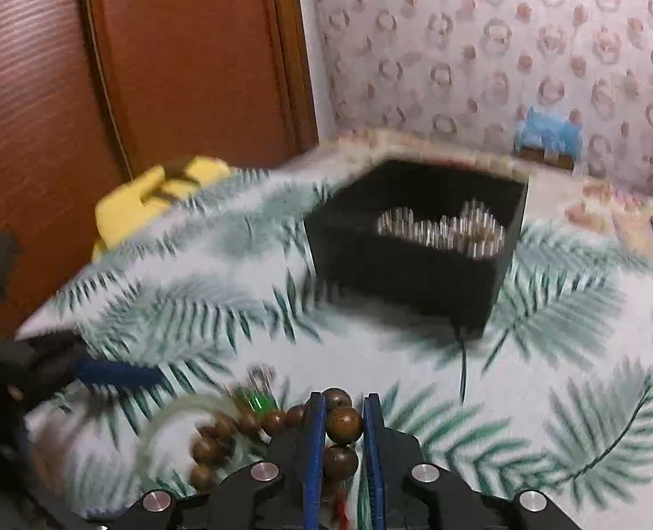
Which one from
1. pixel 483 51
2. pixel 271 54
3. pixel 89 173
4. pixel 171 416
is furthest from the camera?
pixel 483 51

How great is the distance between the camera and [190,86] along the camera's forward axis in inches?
36.67

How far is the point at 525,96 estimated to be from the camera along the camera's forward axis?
157.2cm

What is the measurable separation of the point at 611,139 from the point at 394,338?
6.745ft

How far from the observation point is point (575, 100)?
1.405 m

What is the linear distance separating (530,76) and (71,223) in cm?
213.9

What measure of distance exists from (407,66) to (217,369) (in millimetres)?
2143

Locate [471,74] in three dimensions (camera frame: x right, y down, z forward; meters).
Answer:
(0.797, -1.130, 1.670)

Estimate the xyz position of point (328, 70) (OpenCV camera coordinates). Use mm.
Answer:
(-5, -1333, 2116)

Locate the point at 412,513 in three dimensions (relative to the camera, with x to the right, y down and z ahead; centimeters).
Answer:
(1.8, 5.3, 6.0)

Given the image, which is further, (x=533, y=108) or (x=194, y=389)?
(x=533, y=108)

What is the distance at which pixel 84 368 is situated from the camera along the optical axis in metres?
0.166

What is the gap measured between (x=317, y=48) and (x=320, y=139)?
2.247ft

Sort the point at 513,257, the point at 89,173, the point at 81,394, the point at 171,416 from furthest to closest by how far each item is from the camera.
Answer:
1. the point at 89,173
2. the point at 513,257
3. the point at 81,394
4. the point at 171,416

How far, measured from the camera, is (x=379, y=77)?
197.0cm

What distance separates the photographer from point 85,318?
27.9 centimetres

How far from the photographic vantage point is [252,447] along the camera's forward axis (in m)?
0.157

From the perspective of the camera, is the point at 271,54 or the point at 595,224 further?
the point at 271,54

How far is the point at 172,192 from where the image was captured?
0.710 m

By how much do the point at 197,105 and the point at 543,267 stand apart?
1068 mm

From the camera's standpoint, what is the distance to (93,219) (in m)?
0.800

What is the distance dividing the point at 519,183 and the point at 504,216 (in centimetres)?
3.2

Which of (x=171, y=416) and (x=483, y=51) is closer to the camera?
(x=171, y=416)
